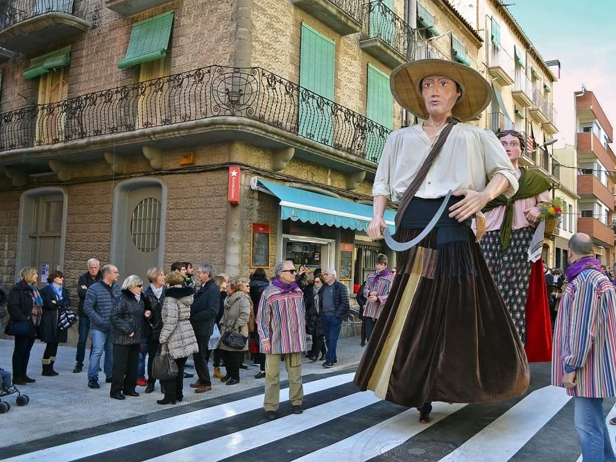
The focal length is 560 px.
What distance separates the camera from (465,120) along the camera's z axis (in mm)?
5032

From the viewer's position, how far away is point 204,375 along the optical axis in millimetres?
7304

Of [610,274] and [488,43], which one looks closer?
[610,274]

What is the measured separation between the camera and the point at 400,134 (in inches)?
192

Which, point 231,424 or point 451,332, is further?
point 231,424

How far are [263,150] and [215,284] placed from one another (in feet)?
15.5

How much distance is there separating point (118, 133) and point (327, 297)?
5.78m

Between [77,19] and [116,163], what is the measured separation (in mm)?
3727

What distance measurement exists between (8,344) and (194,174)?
5616 mm

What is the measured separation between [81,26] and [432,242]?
12.1 meters

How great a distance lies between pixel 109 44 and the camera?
43.4ft

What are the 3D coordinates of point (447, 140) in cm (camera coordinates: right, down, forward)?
(114, -74, 459)

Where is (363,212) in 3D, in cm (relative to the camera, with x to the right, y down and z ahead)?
(133, -44, 1331)

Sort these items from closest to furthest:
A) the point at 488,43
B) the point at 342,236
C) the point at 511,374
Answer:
the point at 511,374 < the point at 342,236 < the point at 488,43

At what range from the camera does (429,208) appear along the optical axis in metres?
4.58

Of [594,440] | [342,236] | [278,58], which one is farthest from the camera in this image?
[342,236]

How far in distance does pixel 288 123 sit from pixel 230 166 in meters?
1.75

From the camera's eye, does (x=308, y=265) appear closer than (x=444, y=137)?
No

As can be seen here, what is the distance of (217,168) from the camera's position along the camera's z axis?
11.3m

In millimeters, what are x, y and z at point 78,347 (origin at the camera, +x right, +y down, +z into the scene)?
(-3748, 1906, 9218)

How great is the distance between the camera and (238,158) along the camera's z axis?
1113 centimetres

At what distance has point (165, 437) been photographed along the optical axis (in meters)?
5.12

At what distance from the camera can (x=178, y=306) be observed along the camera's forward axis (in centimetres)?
686
